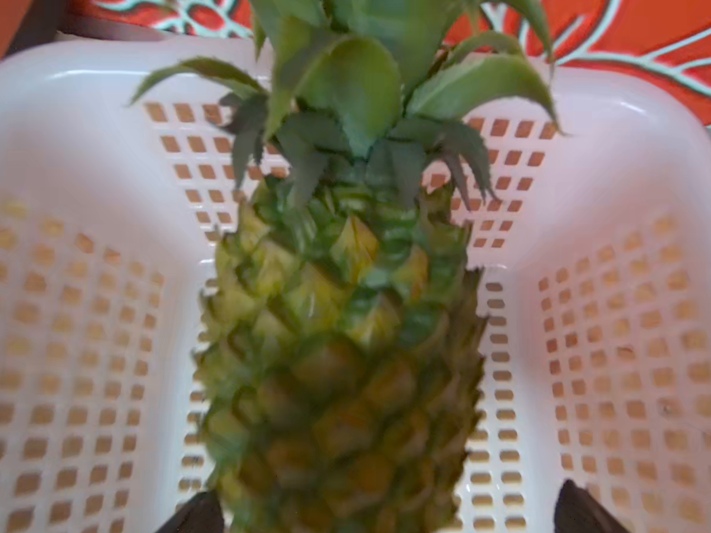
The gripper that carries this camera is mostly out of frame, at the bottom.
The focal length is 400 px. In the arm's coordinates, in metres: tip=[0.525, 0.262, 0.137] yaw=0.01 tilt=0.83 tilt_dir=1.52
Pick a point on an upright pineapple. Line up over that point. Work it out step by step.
Upright pineapple: pixel (340, 370)
Going straight down, the gripper lands at: (392, 508)
Offset right in the image: about -0.014 m
Offset up in the image: about 0.030 m
Image right, in the arm's axes = (cos(yaw), sin(yaw)) = (cos(0.01), sin(0.01)) = (1.000, 0.010)
Image up, in the arm's axes = (-sin(yaw), cos(yaw)) = (-0.010, 1.000)
Move = offset right * image right + offset up * image up = -0.014 * (1.000, 0.010) + 0.030 * (-0.010, 1.000) = (-0.014, 0.030) m
Goal = tip + move = (0.525, 0.262) + (-0.014, 0.030) = (0.511, 0.292) m
Length of the move = sqrt((-0.014)^2 + 0.030^2) = 0.033 m
Lined up already (within 0.02 m)? 0.033 >= 0.02, so no
